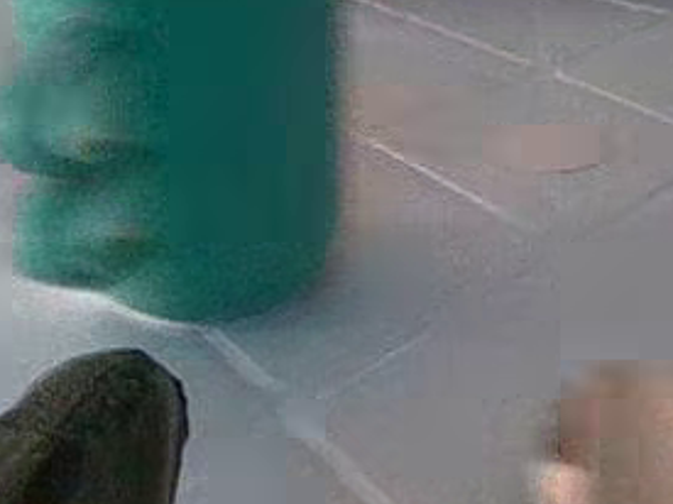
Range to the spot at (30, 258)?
About 0.219 meters

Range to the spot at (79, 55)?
About 0.204 meters

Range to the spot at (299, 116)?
About 0.218 meters

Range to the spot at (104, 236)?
About 0.214 meters

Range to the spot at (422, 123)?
About 0.376 meters

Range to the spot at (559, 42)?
About 0.461 meters

